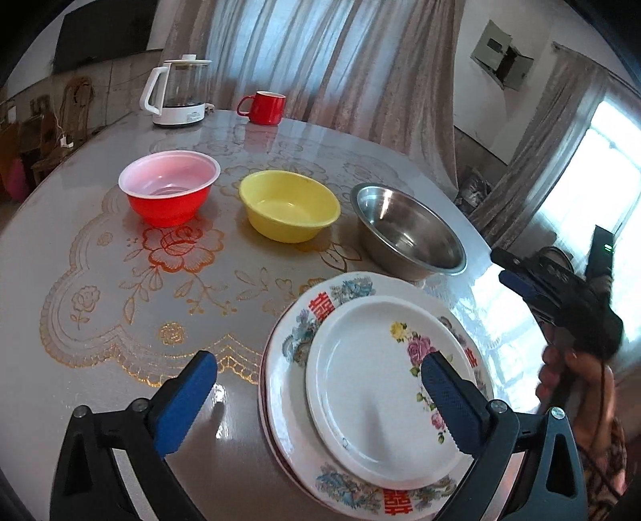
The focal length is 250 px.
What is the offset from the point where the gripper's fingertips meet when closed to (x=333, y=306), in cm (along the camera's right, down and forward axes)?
(1.1, -1.4, 5.5)

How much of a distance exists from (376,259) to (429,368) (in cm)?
19.6

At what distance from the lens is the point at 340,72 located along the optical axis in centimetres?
125.7

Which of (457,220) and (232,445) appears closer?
(232,445)

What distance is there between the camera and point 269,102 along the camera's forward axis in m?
0.496

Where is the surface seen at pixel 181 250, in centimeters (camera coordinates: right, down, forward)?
(-13.5, -2.8, 21.5)

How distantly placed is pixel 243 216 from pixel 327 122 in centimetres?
169.2

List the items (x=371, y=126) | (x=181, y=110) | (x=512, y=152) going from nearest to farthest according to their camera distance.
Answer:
(x=181, y=110)
(x=371, y=126)
(x=512, y=152)

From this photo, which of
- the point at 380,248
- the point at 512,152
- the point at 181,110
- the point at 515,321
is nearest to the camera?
the point at 380,248

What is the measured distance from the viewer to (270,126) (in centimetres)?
54.6

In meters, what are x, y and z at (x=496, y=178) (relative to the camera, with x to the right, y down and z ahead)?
(1.971, -1.125, 2.038)

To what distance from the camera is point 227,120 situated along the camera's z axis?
1.669 feet

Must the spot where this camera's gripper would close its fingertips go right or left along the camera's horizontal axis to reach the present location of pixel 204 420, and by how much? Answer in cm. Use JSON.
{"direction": "left", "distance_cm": 7.6}

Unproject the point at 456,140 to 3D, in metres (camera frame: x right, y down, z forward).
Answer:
(1.399, -1.419, 1.925)

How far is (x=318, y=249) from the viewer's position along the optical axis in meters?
0.280

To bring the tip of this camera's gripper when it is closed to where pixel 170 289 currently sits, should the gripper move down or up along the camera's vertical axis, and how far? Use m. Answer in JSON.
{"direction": "up", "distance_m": 0.026}

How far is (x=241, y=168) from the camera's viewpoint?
1.159 ft

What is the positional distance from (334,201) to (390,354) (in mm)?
184

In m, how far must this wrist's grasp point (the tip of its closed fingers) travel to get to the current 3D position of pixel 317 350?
0.024

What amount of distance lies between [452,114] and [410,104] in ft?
1.230

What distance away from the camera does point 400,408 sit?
0.554 feet

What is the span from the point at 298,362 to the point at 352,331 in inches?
2.30

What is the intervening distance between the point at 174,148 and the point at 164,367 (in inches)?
15.48

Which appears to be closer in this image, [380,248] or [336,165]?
[380,248]

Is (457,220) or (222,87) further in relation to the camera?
(222,87)

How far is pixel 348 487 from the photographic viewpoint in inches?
3.94

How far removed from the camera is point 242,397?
0.153 metres
